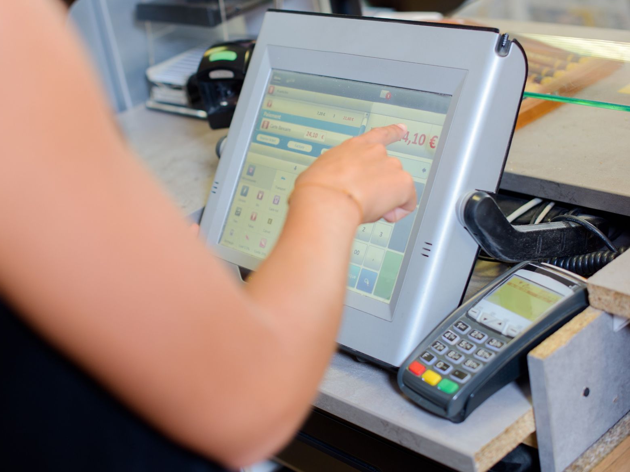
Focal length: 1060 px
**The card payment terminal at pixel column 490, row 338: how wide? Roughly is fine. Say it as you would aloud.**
Seven centimetres

